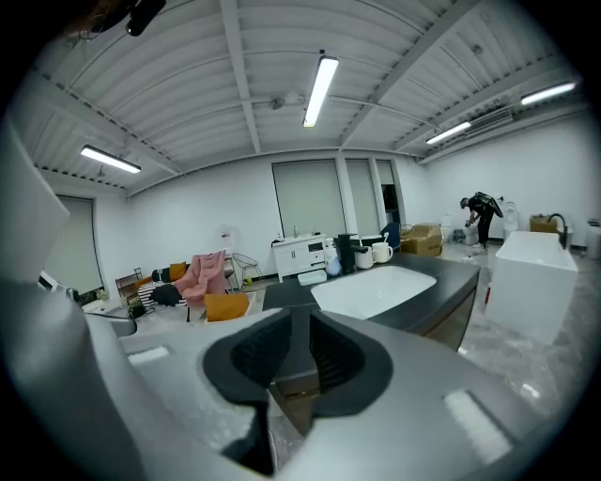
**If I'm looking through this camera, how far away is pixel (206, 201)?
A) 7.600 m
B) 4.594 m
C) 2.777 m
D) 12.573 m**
C) 2.777 m

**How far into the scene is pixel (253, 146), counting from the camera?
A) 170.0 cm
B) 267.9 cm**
B) 267.9 cm

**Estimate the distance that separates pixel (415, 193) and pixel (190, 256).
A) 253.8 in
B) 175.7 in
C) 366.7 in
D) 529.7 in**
A) 253.8 in

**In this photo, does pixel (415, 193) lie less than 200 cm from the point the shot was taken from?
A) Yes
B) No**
B) No

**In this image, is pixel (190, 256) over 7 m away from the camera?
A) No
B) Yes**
A) No

